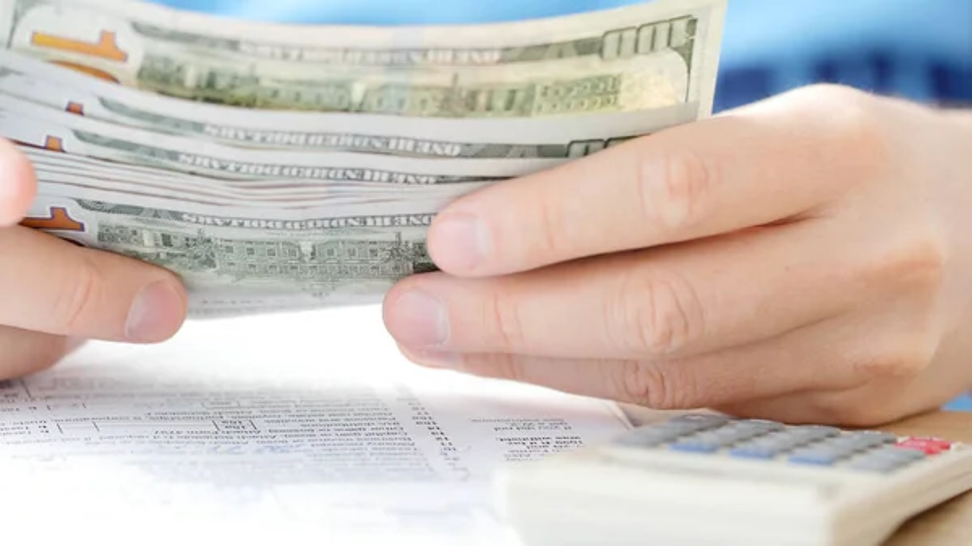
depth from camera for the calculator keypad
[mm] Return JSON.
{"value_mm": 405}

